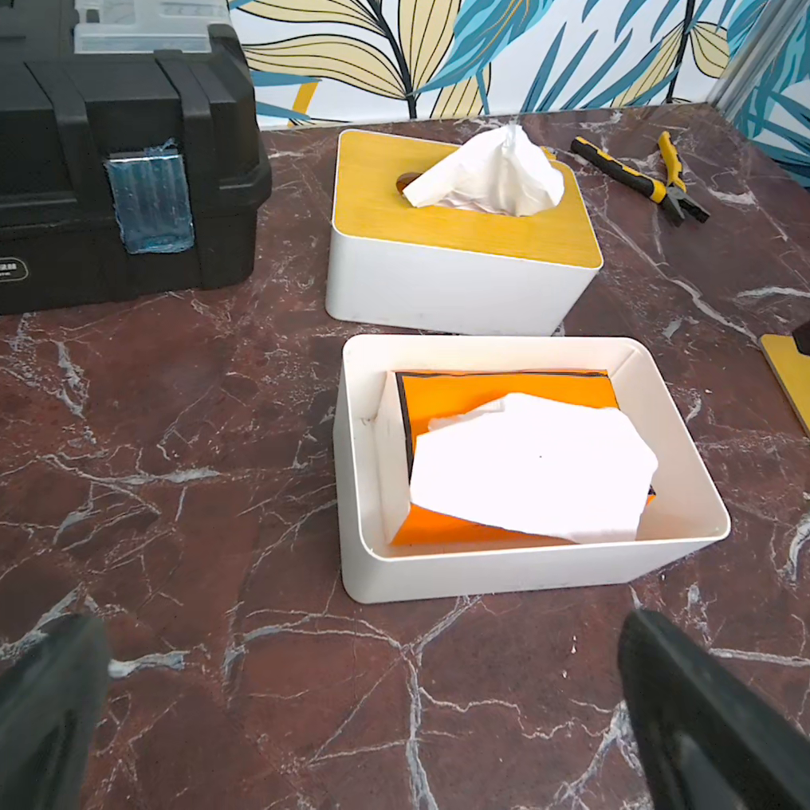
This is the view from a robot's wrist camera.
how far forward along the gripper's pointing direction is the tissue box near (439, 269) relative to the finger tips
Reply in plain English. Looks like 32.4 centimetres.
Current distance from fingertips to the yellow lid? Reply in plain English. About 33.6 centimetres.
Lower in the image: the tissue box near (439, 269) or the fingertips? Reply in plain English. The fingertips are lower in the image.
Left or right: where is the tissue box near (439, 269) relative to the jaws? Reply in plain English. Pretty sure it's right.
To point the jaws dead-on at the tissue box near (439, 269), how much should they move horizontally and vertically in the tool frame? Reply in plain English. Shift 6.0 centimetres to the right and 5.9 centimetres down.
